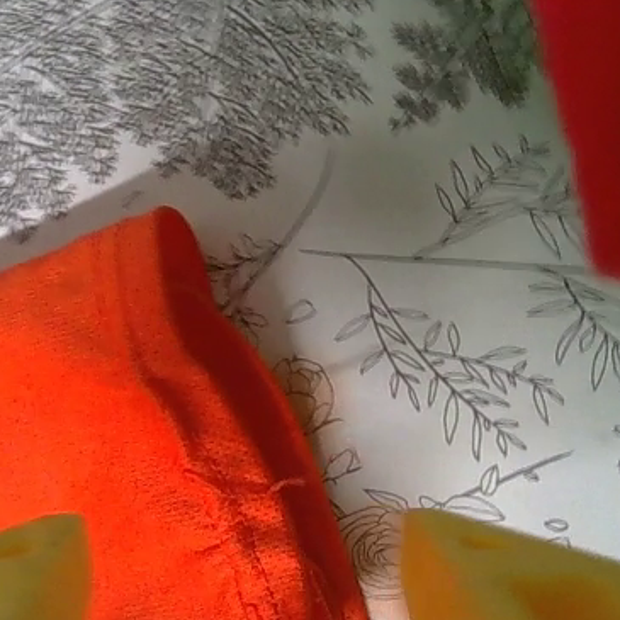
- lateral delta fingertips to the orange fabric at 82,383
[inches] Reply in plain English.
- Compared with the fingertips, the orange fabric at 82,383 sits off to the side by 1.4 in to the left.
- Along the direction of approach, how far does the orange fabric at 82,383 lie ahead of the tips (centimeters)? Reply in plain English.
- The fingertips would come level with the orange fabric at 82,383 after a forward move of 5.5 cm.
